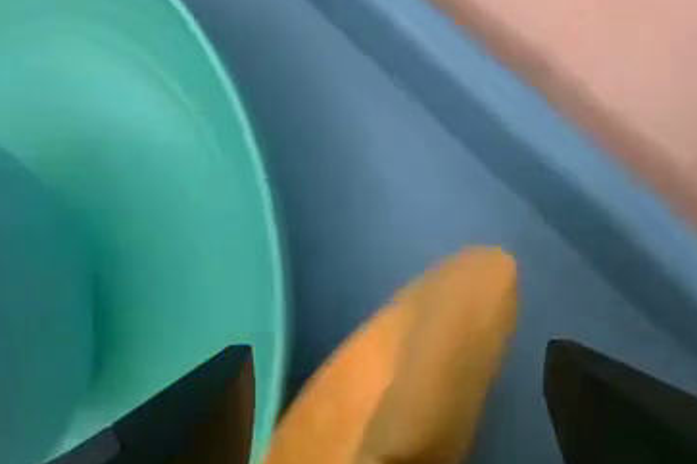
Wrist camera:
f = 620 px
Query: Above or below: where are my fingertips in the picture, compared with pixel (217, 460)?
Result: In the picture, the fingertips are above pixel (217, 460).
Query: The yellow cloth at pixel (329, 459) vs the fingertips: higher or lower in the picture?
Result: The yellow cloth at pixel (329, 459) is lower in the picture.
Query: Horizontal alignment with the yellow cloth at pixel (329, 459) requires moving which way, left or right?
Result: My answer: left.
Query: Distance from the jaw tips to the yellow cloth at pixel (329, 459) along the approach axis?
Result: Something like 0.8 inches.
